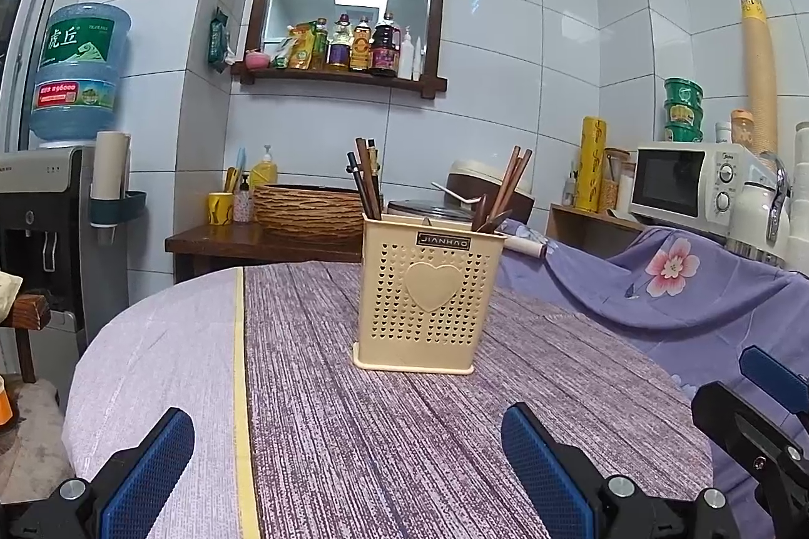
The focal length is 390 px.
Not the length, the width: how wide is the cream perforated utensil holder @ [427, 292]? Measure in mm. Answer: roughly 132 mm
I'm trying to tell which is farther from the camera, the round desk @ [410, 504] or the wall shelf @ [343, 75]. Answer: the wall shelf
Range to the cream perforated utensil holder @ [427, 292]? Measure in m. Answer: roughly 0.37 m
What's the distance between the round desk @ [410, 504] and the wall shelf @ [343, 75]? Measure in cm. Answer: roughly 129 cm
